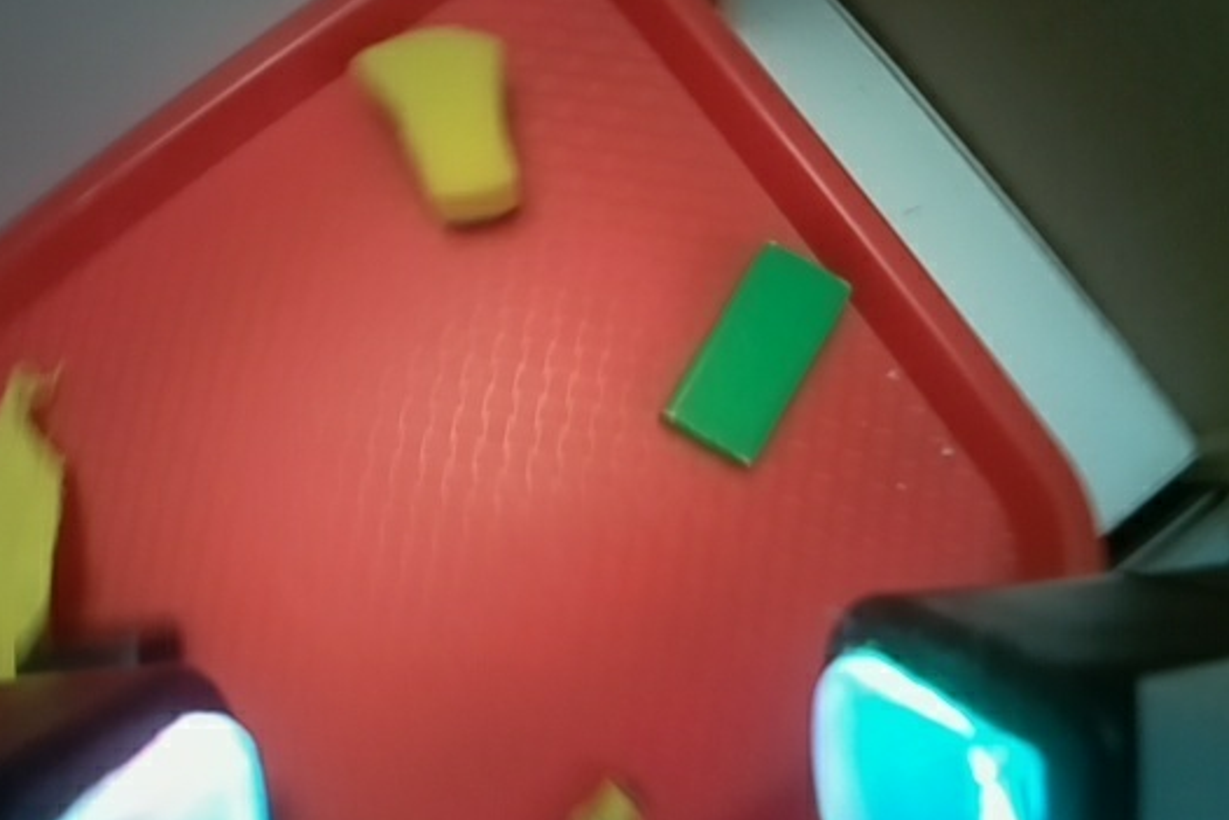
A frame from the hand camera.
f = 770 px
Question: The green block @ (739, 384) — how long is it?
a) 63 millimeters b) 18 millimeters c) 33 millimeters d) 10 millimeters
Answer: a

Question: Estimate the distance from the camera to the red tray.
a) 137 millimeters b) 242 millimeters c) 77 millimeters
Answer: b

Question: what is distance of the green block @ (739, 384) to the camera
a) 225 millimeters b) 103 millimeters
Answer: a

